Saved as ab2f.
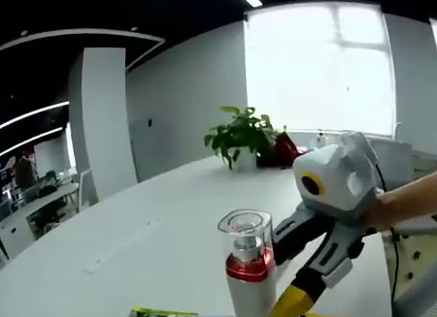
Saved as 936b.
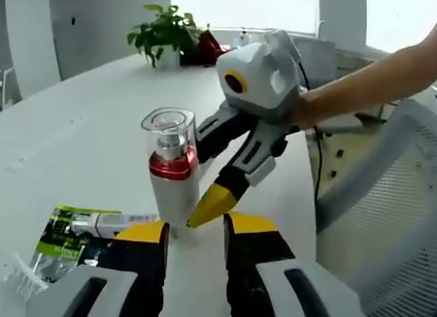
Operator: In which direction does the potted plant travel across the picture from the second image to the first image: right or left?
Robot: right
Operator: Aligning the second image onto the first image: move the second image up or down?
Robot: down
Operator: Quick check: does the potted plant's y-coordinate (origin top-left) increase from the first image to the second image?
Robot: no
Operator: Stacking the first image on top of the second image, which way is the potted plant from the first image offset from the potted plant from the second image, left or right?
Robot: right
